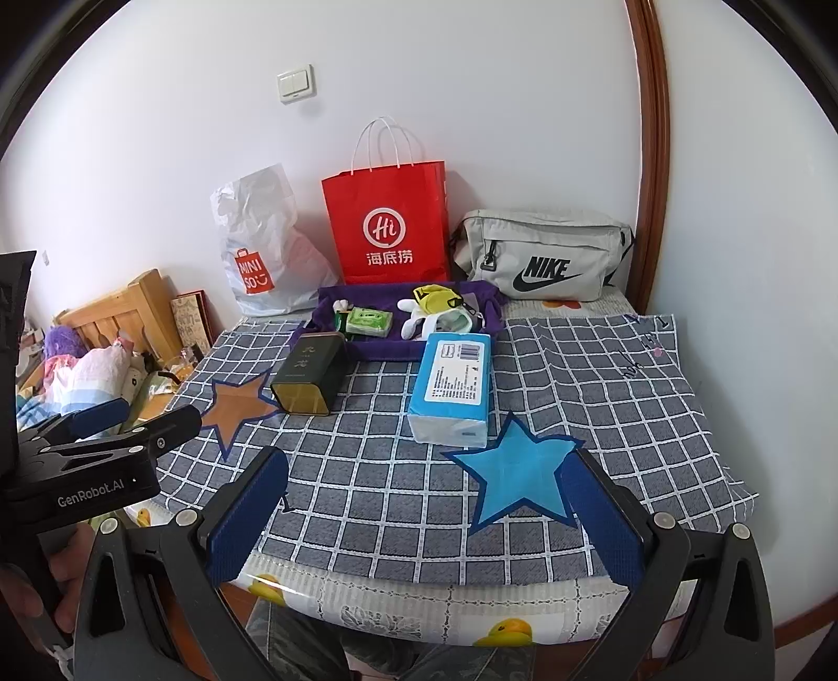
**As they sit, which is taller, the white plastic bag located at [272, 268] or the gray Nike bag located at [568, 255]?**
white plastic bag

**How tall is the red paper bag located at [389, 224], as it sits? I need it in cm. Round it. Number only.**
26

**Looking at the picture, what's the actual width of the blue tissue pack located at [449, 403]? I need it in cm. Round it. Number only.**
9

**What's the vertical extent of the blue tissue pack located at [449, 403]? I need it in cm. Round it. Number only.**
6

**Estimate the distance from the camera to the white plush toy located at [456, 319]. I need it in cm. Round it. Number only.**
48

